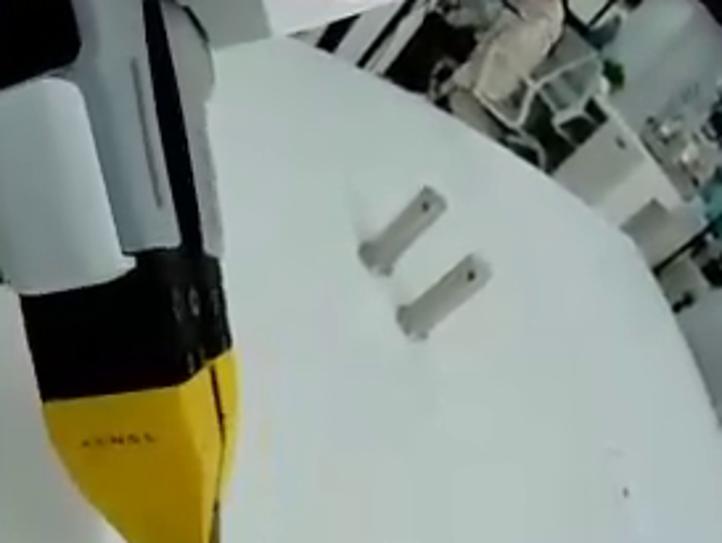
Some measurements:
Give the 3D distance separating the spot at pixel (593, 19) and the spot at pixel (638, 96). ~0.86 m
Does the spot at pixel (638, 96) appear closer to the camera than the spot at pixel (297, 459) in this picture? no
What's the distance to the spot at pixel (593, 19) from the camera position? ~4.85 m
